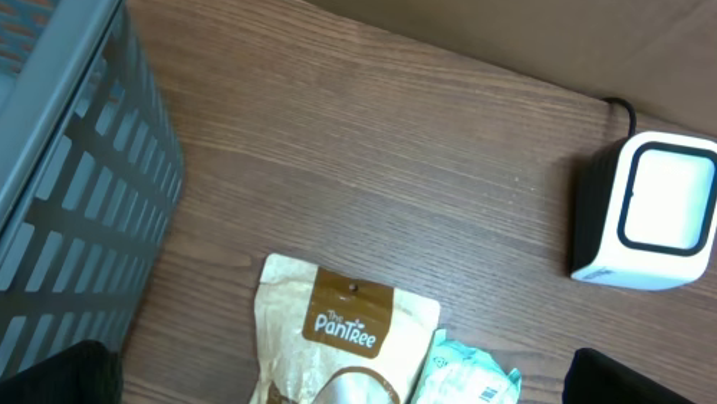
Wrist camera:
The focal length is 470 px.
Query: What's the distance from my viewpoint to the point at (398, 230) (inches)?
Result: Looks like 16.6 inches.
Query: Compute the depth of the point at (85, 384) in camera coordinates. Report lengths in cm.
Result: Approximately 8.4 centimetres.
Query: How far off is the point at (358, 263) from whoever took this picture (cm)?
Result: 41.2 centimetres.
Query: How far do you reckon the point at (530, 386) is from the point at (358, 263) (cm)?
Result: I'd say 18.1 centimetres.
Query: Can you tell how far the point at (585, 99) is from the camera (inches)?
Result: 18.5 inches from the camera.
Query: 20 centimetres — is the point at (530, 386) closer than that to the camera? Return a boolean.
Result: False
